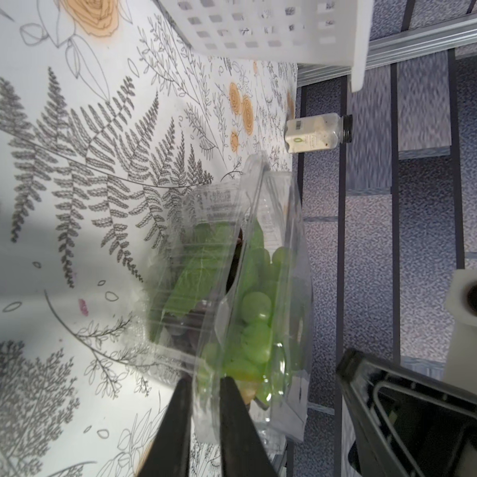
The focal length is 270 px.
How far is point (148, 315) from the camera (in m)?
0.15
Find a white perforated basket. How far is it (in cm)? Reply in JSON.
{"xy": [318, 32], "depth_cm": 13.2}
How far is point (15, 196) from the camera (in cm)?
9.0
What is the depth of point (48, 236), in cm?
10.1
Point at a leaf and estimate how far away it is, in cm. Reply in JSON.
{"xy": [35, 35], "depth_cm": 9.5}
